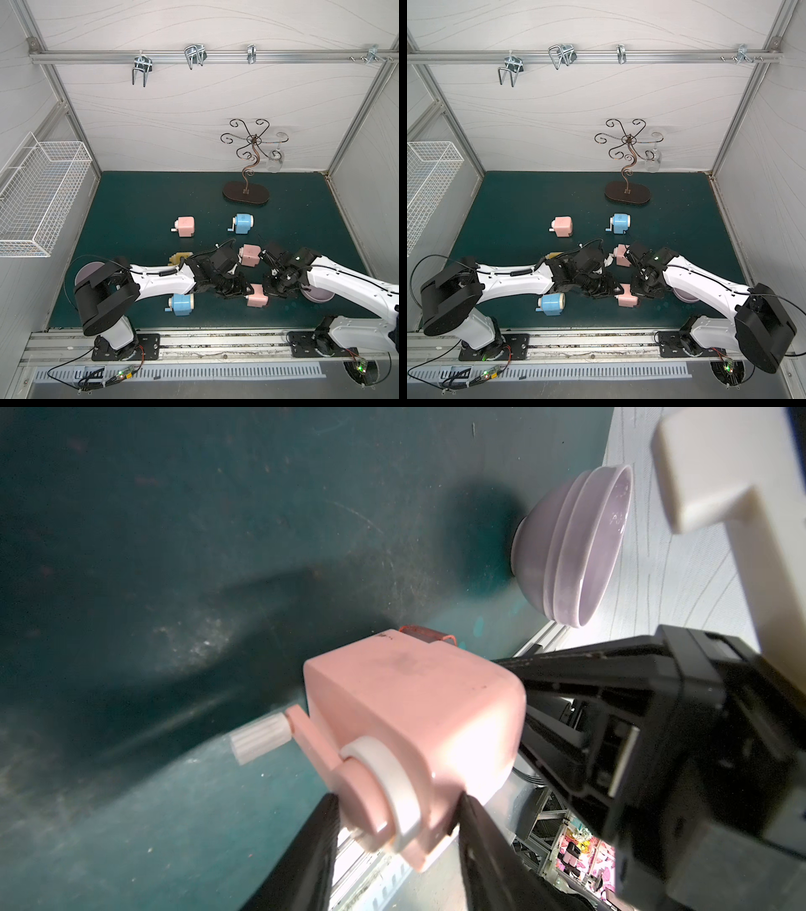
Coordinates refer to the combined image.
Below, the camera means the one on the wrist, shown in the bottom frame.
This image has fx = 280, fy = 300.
The lilac bowl located at x=571, y=545 is located 0.200 m from the end effector's fingertips.
